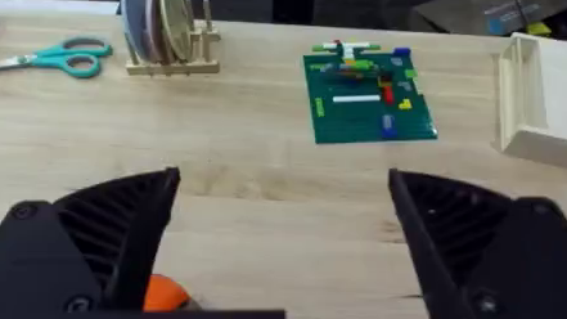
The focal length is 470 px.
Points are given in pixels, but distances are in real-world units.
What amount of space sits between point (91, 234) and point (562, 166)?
619 millimetres

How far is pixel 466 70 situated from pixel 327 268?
15.03 inches

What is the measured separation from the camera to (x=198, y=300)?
0.49 metres

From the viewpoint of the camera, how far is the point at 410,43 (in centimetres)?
72.0

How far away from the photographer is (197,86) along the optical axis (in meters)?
0.65

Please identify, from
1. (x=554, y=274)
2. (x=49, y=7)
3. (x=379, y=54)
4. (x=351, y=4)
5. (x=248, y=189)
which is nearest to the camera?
(x=554, y=274)

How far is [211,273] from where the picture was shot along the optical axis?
50.3 centimetres

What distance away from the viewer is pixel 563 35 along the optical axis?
1971 mm

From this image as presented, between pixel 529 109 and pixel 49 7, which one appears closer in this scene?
pixel 529 109

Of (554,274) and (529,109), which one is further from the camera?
(529,109)

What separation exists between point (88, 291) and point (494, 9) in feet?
7.15

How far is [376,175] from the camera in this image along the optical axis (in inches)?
22.92

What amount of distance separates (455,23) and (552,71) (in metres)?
1.40

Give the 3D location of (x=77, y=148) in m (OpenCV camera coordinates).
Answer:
(-0.256, -0.014, 0.584)

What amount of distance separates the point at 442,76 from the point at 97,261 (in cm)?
64.4

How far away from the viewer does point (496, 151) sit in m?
0.61

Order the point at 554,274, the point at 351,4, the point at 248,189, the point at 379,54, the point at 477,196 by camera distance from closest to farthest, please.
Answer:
1. the point at 554,274
2. the point at 477,196
3. the point at 248,189
4. the point at 379,54
5. the point at 351,4

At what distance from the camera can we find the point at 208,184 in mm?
564

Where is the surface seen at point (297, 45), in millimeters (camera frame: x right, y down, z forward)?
(21, -173, 708)

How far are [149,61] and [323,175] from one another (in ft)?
0.93

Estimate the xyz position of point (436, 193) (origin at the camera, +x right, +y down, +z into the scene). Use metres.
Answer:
(0.050, 0.011, 0.156)

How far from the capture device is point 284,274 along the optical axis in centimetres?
50.6

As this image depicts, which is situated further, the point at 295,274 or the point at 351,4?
the point at 351,4
